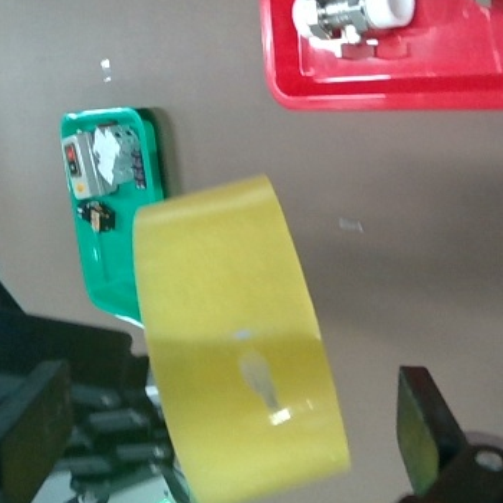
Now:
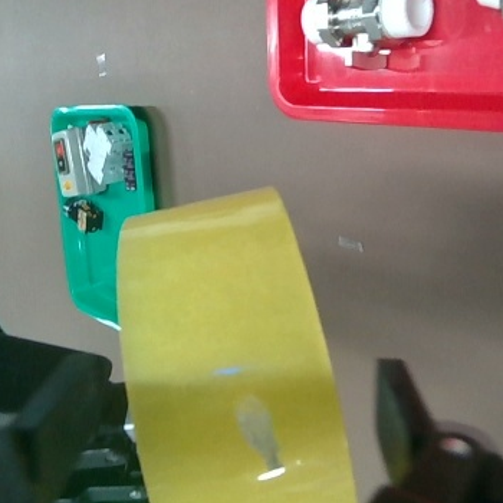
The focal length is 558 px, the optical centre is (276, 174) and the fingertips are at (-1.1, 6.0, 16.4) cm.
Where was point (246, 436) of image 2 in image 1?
[248, 383]
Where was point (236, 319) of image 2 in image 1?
[236, 288]
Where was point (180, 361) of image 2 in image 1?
[191, 323]
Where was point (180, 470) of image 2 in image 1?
[195, 413]
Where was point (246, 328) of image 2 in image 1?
[245, 295]
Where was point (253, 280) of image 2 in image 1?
[250, 256]
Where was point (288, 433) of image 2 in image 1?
[284, 380]
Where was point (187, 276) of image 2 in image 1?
[194, 254]
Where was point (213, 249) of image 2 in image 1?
[215, 230]
